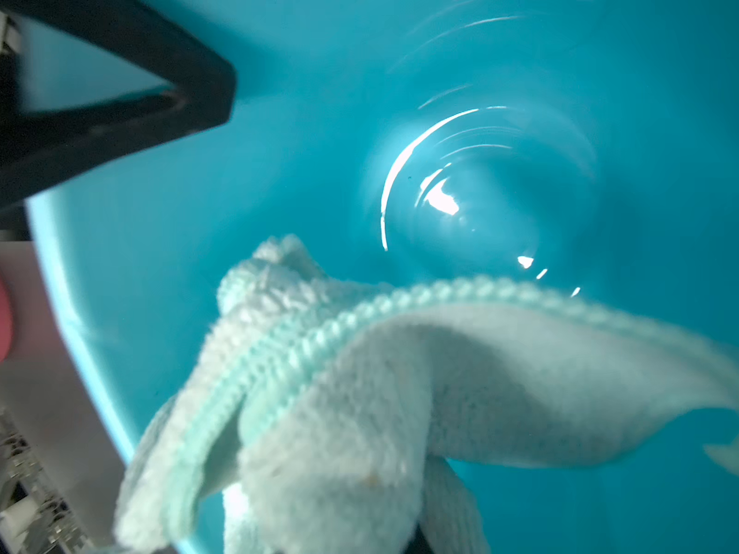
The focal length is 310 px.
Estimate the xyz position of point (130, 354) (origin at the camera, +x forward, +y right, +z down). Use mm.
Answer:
(112, -89, 27)

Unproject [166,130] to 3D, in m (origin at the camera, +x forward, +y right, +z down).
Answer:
(0.082, -0.055, -0.037)

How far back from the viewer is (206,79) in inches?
3.17

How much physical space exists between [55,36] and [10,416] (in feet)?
2.310

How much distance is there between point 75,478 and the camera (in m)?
0.444

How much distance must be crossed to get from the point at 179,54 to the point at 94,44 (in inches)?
0.69

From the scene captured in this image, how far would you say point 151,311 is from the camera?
117 mm

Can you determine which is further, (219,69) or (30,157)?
(219,69)

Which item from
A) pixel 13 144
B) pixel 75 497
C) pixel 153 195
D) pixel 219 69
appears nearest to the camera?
pixel 13 144

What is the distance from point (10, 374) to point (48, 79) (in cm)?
65.5

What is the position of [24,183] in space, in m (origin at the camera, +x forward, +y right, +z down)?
(0.063, -0.074, -0.019)

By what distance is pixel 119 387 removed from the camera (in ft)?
0.356

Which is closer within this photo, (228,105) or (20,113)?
(20,113)

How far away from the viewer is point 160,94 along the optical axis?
3.15 inches

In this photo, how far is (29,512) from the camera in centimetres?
48.4

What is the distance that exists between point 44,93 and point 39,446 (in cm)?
65.4

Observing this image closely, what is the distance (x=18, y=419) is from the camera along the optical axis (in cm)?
47.0

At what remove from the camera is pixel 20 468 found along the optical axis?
0.480m

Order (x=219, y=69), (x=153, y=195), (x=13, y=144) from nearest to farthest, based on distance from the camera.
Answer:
1. (x=13, y=144)
2. (x=219, y=69)
3. (x=153, y=195)

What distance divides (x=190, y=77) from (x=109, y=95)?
19 millimetres

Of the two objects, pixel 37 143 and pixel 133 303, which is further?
pixel 133 303

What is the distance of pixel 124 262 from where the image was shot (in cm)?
10.6

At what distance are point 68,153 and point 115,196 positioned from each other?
0.111 ft
